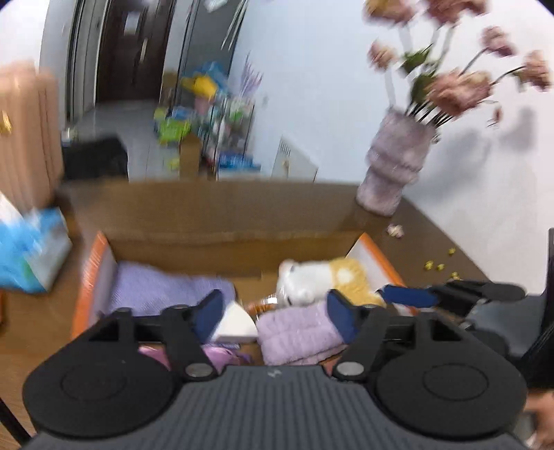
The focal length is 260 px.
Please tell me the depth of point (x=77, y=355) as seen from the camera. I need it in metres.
Approx. 0.051 m.
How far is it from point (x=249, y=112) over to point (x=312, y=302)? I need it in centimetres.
Approx. 180.5 cm.
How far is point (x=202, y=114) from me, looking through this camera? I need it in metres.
Approx. 2.195 m.
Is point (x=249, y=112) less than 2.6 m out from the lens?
Yes.
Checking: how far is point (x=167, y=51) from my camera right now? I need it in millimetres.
Approx. 3114 mm.
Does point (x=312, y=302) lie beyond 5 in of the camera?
Yes.
